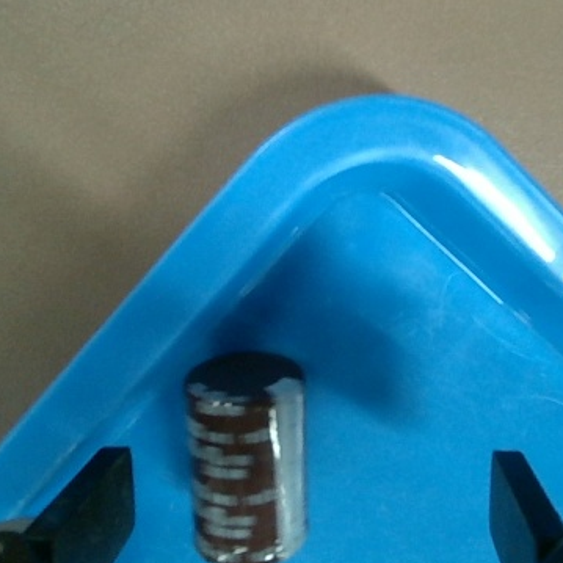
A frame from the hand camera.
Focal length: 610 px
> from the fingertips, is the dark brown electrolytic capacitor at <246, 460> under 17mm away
Nope
